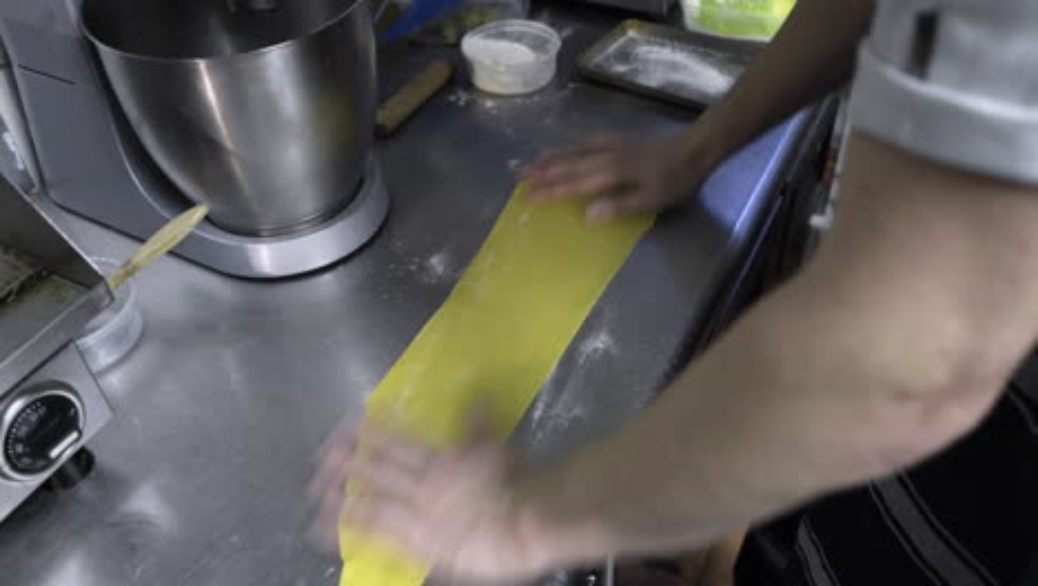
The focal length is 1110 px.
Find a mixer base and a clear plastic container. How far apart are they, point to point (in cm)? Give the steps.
Mixer base: at (293, 245), depth ≈ 99.3 cm
Clear plastic container: at (112, 325), depth ≈ 93.8 cm
Gap across the image ≈ 15.8 cm
Depth gap = 99.3 − 93.8 = 5.5 cm
Total distance = √(gap across the image² + depth gap²) = √(15.8² + 5.5²) = 16.7 cm
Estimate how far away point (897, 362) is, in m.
0.603
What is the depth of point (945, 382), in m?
0.610
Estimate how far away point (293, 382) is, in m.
0.926
